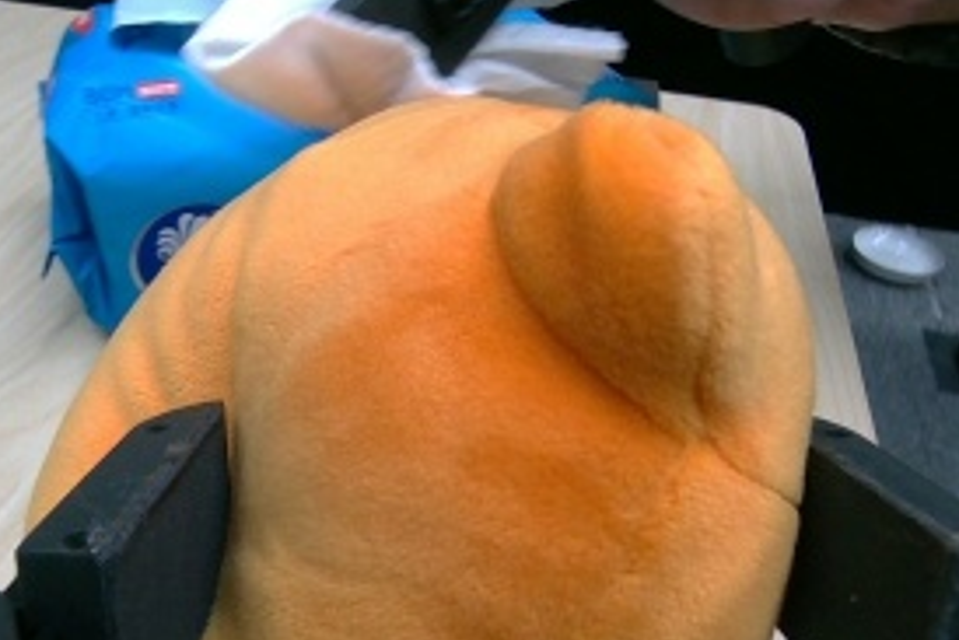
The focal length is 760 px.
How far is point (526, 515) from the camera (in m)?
0.068
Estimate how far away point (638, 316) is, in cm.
6.5
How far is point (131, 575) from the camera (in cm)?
6.3
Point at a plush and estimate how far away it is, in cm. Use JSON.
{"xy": [463, 491], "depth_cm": 7.0}
